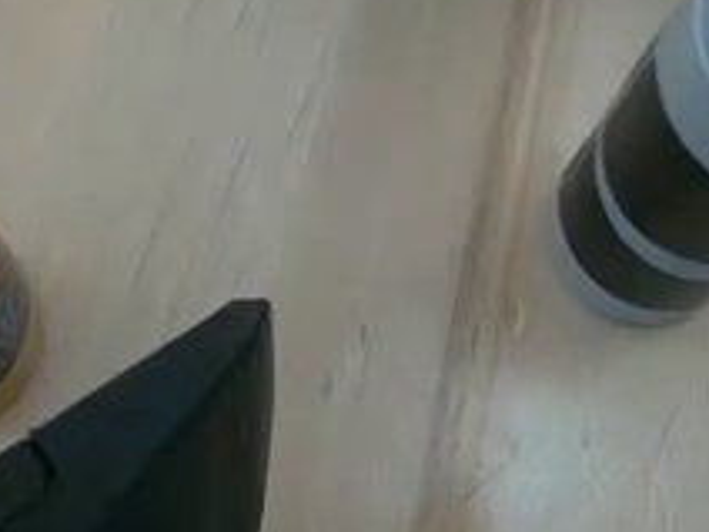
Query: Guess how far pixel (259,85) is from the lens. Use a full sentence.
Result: Pixel (259,85) lies at roughly 196 millimeters from the camera.
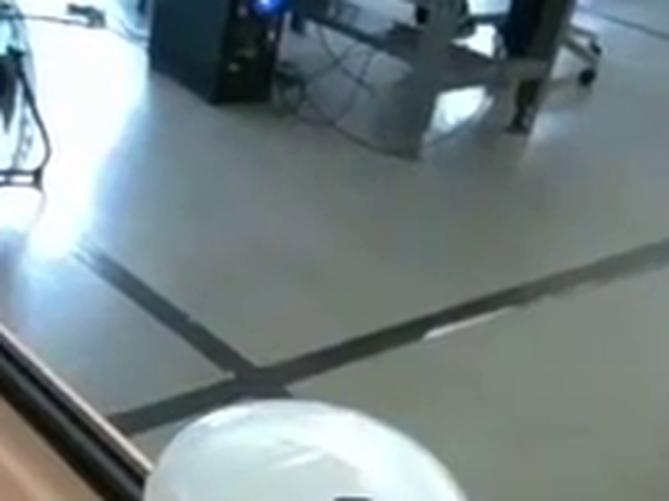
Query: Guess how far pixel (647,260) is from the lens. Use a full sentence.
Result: Pixel (647,260) lies at roughly 3180 millimeters from the camera.
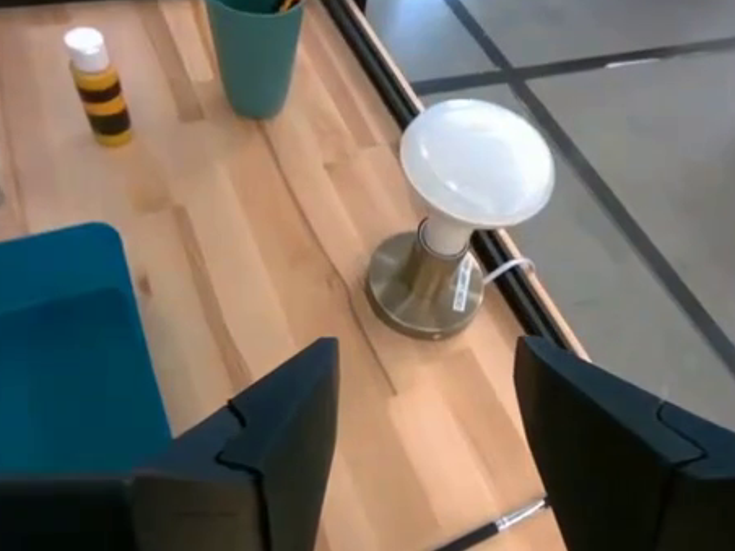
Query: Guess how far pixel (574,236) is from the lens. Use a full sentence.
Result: Pixel (574,236) lies at roughly 1660 millimeters from the camera.
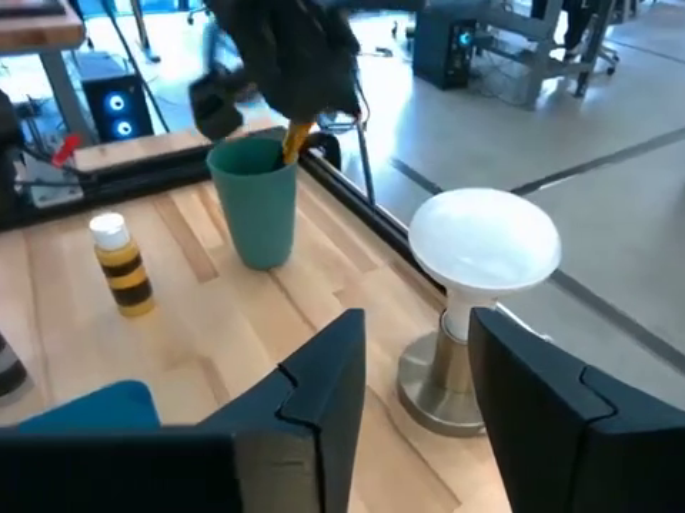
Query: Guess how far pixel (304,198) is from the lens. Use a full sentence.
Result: Pixel (304,198) lies at roughly 629 millimeters from the camera.
